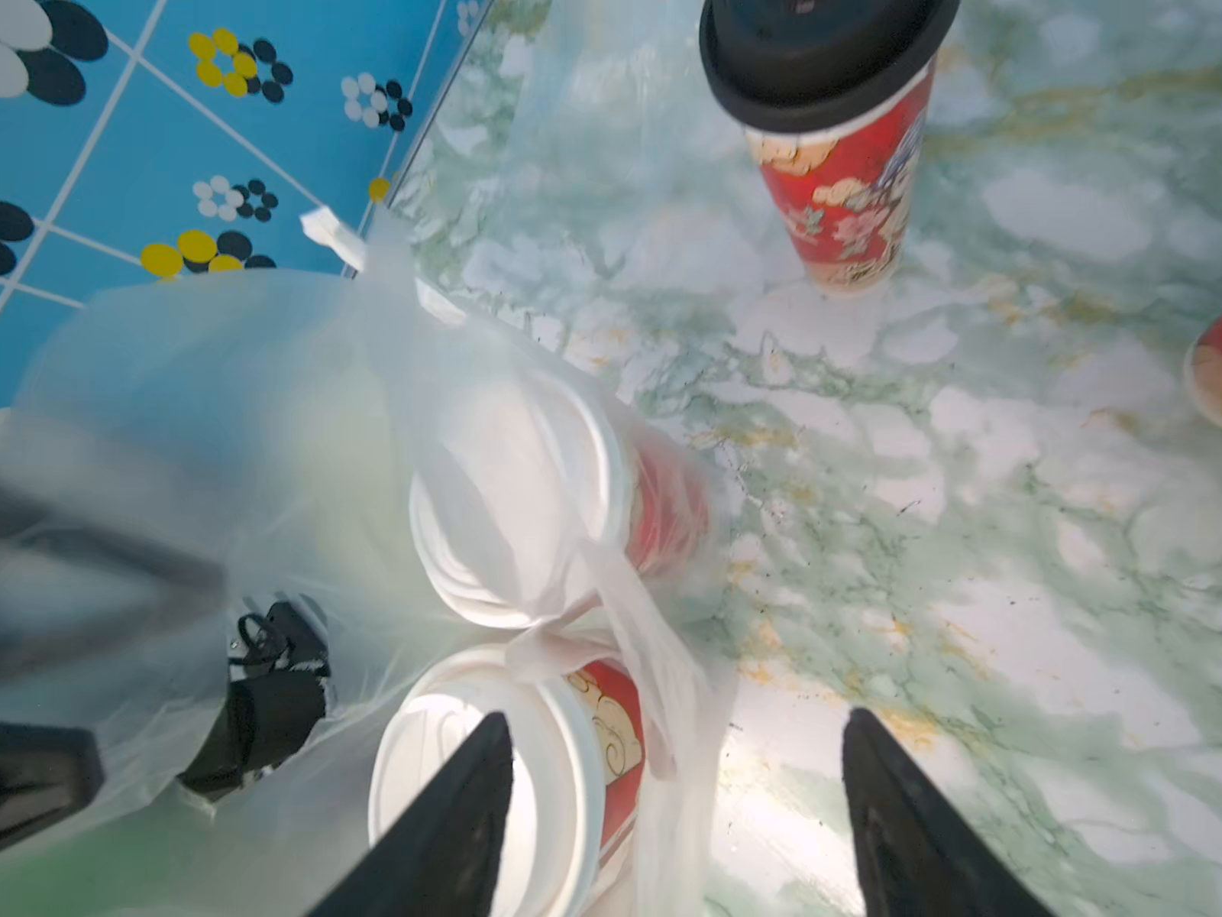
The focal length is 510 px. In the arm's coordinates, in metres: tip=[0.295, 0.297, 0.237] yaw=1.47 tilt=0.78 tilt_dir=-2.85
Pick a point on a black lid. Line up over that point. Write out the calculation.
Black lid: pixel (803, 62)
Going straight down, the gripper lands at: (800, 636)
Error right in the image ≈ 0.031 m
Error up in the image ≈ 0.182 m
Image right, in the arm's axes = (cos(yaw), sin(yaw)) = (cos(1.47), sin(1.47)) = (0.101, 0.995)
Image up, in the arm's axes = (-sin(yaw), cos(yaw)) = (-0.995, 0.101)
Move = error right × image right + error up × image up = 0.031 × (0.101, 0.995) + 0.182 × (-0.995, 0.101) = (-0.178, 0.049) m
New position = tip + move = (0.295, 0.297) + (-0.178, 0.049) = (0.117, 0.346) m
Distance to move = √((-0.178)² + 0.049²) = 0.185 m
Already lined up (within 0.02 m)? 0.185 ≥ 0.02, so no
